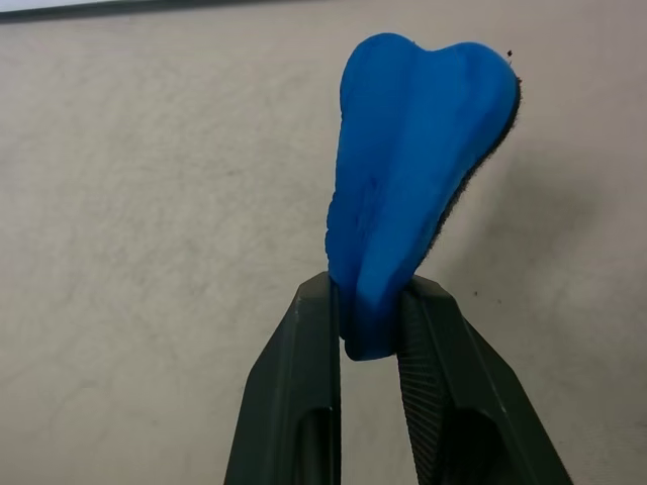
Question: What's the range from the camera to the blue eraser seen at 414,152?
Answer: about 87 mm

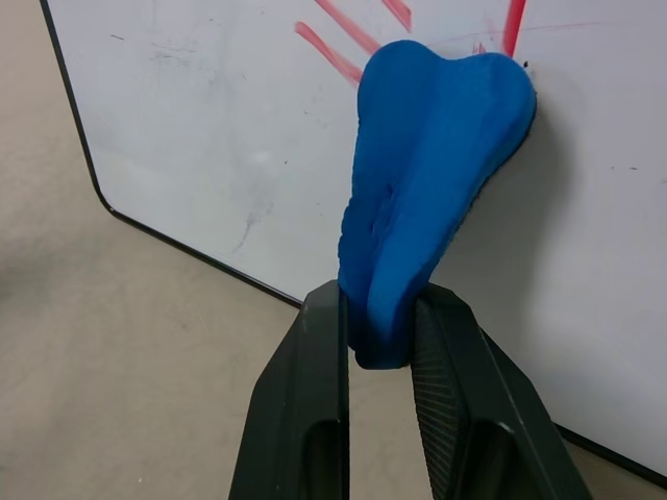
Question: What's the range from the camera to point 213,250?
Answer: about 179 mm

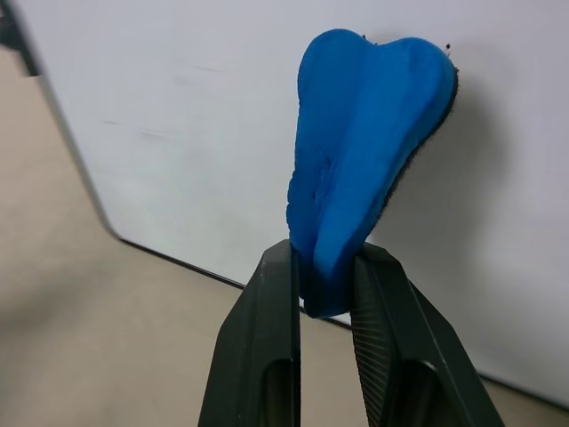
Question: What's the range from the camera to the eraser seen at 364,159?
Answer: about 82 mm

